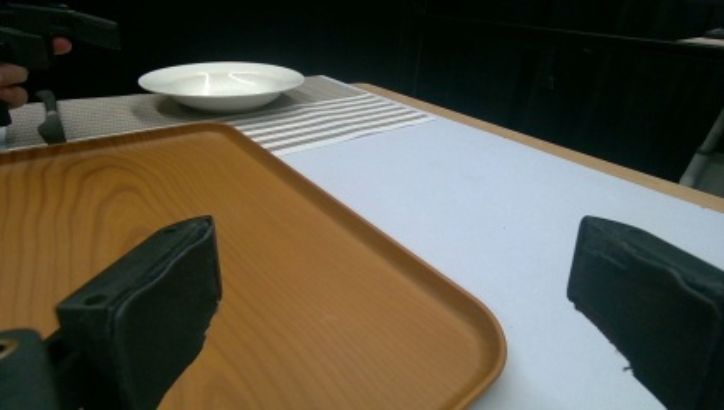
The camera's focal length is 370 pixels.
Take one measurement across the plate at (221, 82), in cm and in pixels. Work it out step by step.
Physical size ≈ 19.2 cm
Edges: (140, 87), (297, 87)
Size in pixels = 297 - 140 = 157 px
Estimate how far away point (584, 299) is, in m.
0.083
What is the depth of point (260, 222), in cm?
26.4
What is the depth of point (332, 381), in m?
0.162
